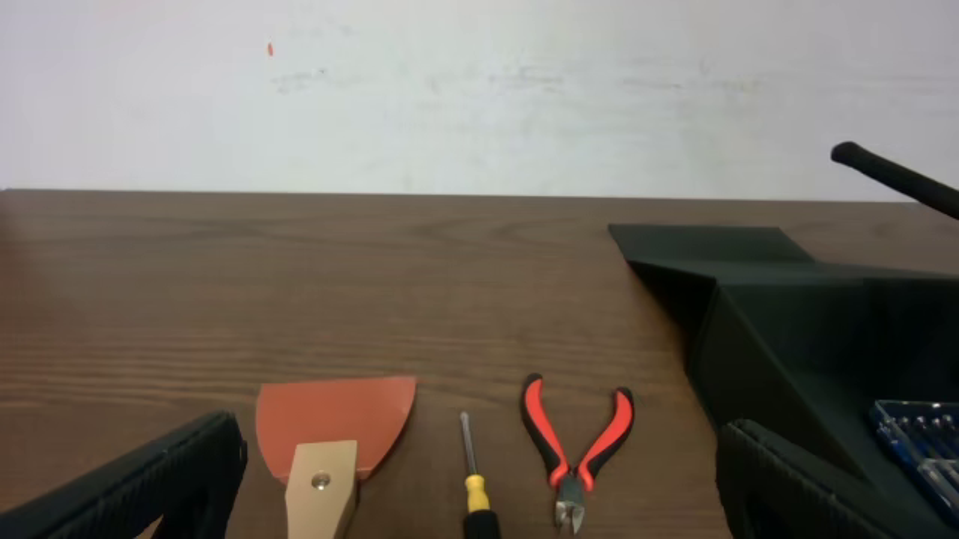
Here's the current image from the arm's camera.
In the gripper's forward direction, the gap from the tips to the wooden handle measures 110 millimeters.
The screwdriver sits 182 millimeters from the gripper's fingertips.
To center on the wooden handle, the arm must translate left.
